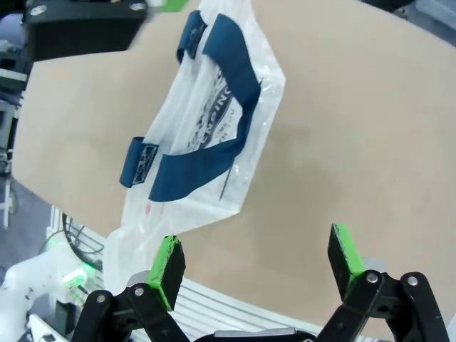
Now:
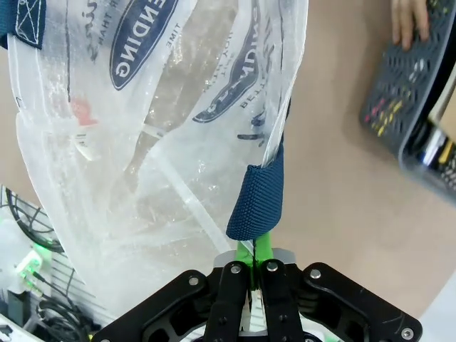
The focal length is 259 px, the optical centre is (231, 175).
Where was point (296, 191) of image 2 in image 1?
[258, 198]
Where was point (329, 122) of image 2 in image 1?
[280, 139]
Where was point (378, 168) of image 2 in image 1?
[336, 171]
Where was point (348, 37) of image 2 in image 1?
[289, 66]
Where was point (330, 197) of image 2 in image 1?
[291, 201]
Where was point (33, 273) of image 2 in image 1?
[78, 286]
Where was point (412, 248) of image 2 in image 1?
[399, 248]
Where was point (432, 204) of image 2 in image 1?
[413, 200]
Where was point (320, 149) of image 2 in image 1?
[275, 162]
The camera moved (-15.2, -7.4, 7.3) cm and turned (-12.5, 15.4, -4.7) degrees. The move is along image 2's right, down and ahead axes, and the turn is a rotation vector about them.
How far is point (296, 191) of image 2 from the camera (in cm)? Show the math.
In image 1: (258, 198)
Lens distortion: small
Corrected for the turn = (258, 198) rotated by (12.5, -15.4, 4.7) degrees = (188, 140)
Parallax in x = 188 - 296 = -108 px
Pixels from centre = 188 - 231 = -43 px
Depth = (focal length * move right - pixels from centre * move ahead) / parallax = (259 * (-15.2) - (-43) * 7.3) / (-108) = (-3936.8 - (-313.9)) / (-108) = -3622.9 / (-108) = 33.5 cm
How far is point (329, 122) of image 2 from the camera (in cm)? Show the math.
In image 1: (280, 139)
Lens distortion: too large to triangulate
Estimated depth ~ 32.2 cm
